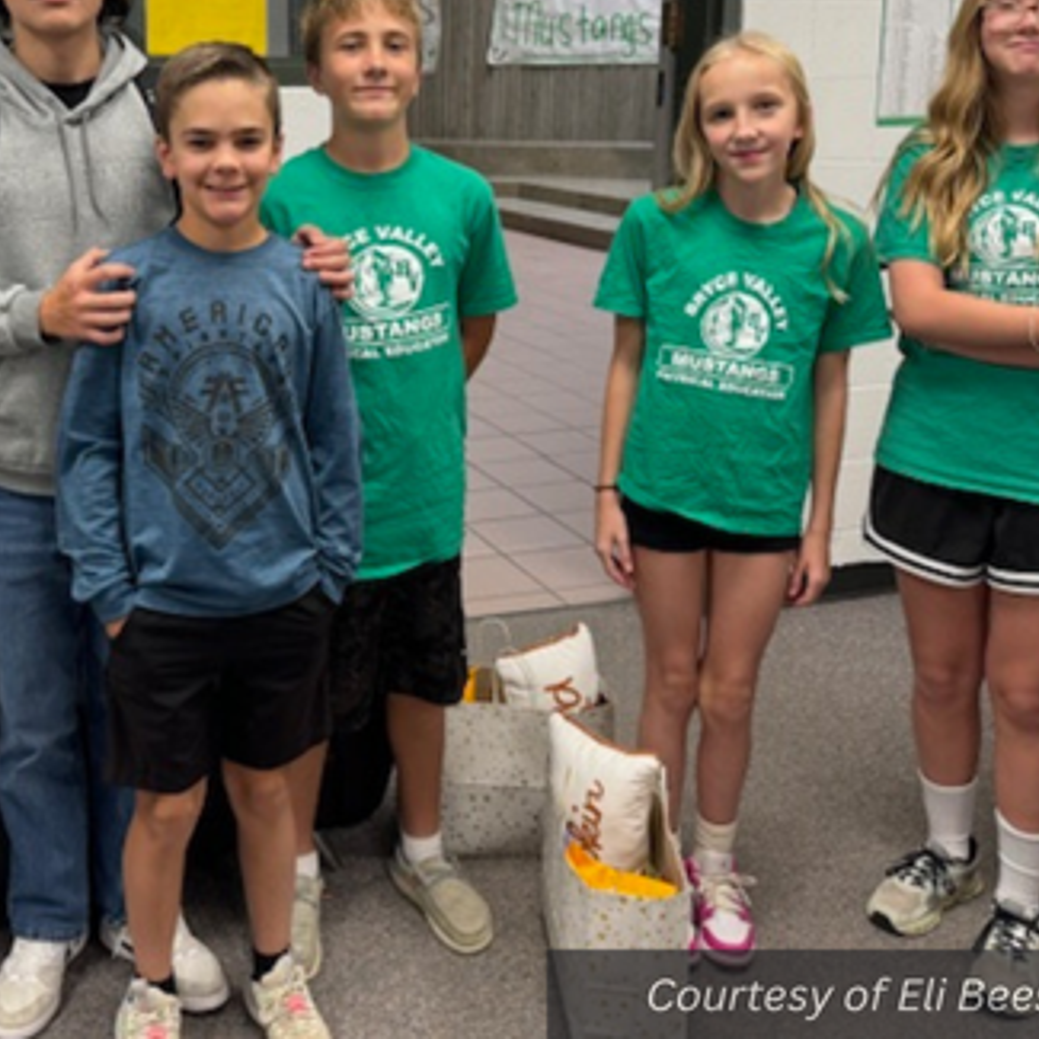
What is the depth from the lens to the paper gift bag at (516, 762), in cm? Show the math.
Opposite edges: (485, 665), (485, 857)
Real size parallel to the image plane ≈ 31.6 cm
Apparent size = 857 - 665 = 192 px
Focal length ≈ 1360 px
Distance from the camera = focal length * real size / apparent size = 1360 * 31.6 / 192 = 223.8 cm
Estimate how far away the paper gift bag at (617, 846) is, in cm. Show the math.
Opposite edges: (573, 718), (573, 950)
Real size parallel to the image plane ≈ 31.3 cm
Apparent size = 950 - 718 = 232 px
Distance from the camera = focal length * real size / apparent size = 1360 * 31.3 / 232 = 183.5 cm
